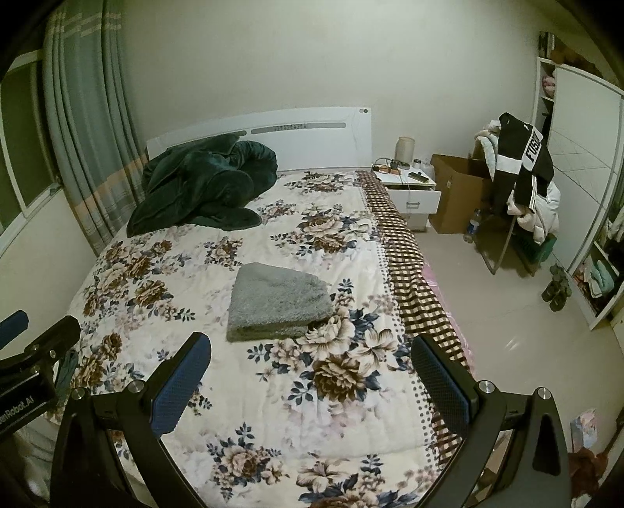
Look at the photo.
the point at (184, 132) distance from lens ... 1.48 m.
the point at (449, 230) distance from lens ... 1.76 m.
the point at (118, 175) distance from lens ... 1.27 m.
the point at (282, 449) distance from lens ... 0.43 m.
the point at (487, 116) distance from lens ... 1.42 m.
